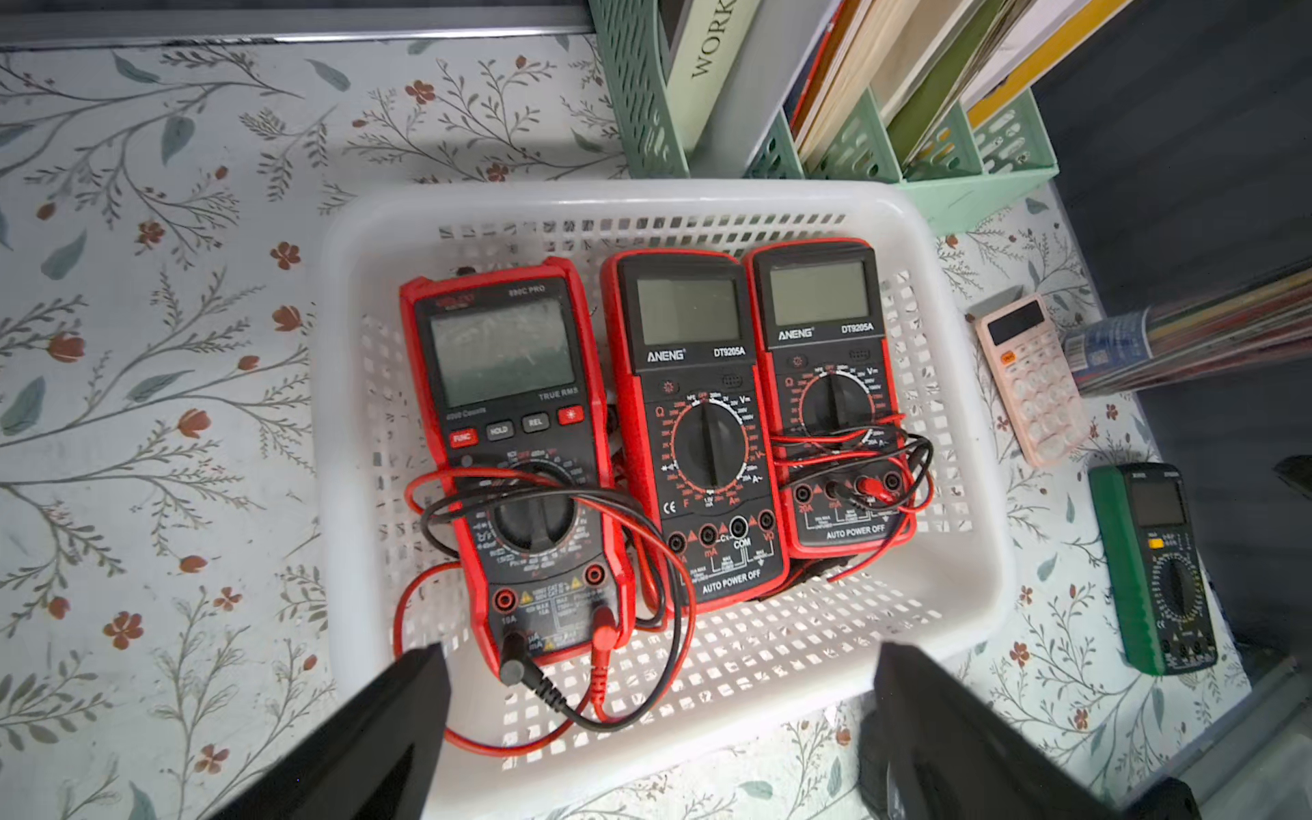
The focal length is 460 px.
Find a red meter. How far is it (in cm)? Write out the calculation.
Pixel: (822, 346)
Opposite edges: (809, 240), (855, 553)
Size in pixels = √((855 - 809)² + (553 - 240)²) = 316 px
Real size ≈ 18.4 cm
Distance = focal length × real size / size in pixels = 460 × 18.4 / 316 = 26.8 cm
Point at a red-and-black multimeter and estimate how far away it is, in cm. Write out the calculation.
Pixel: (699, 465)
Opposite edges: (623, 437), (759, 417)
Size in pixels = √((759 - 623)² + (437 - 417)²) = 137 px
Real size ≈ 7.9 cm
Distance = focal length × real size / size in pixels = 460 × 7.9 / 137 = 26.5 cm
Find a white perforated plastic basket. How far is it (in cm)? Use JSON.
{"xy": [781, 656], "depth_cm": 24.8}
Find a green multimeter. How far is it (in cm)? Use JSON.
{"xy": [1168, 636], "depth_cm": 39.4}
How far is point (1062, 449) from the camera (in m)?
0.422
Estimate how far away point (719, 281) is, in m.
0.265
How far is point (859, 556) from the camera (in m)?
0.325
